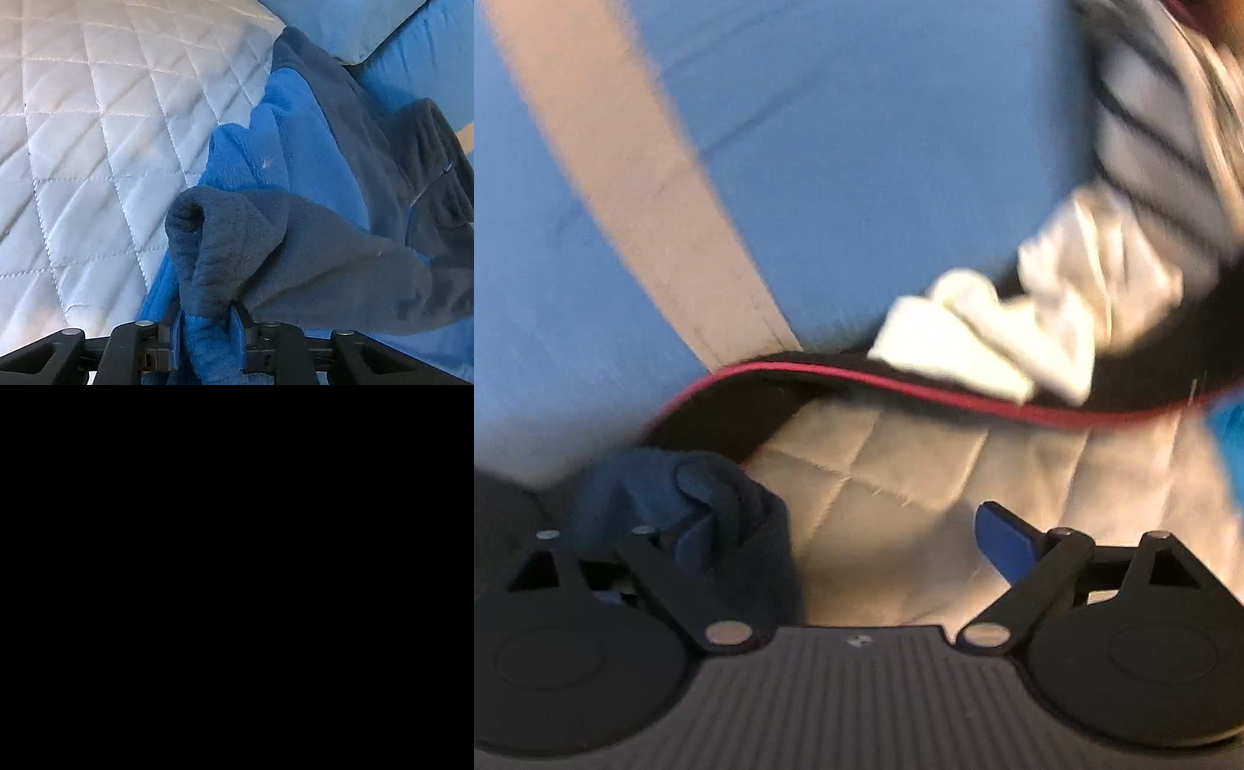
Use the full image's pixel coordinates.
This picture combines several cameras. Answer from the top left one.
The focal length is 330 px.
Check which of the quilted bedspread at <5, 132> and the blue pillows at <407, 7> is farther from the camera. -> Probably the blue pillows.
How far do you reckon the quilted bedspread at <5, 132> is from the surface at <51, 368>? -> Straight line: 14.0 centimetres.
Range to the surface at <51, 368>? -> About 6.1 centimetres.
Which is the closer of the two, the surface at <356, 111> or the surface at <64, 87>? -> The nearer one is the surface at <64, 87>.
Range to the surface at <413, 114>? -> Around 36.8 centimetres.
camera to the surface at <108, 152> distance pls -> 18.2 centimetres, roughly.
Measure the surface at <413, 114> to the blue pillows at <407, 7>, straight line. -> Somewhere around 16.1 centimetres.
